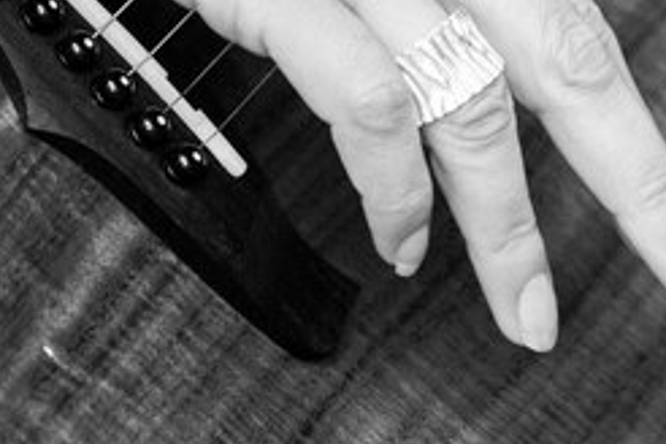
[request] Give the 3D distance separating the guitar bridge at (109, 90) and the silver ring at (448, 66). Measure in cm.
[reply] 7.0 cm
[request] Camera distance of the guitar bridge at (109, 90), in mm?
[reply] 466 mm
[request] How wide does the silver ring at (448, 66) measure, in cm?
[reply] 1.9 cm
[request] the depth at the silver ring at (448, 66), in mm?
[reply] 454 mm
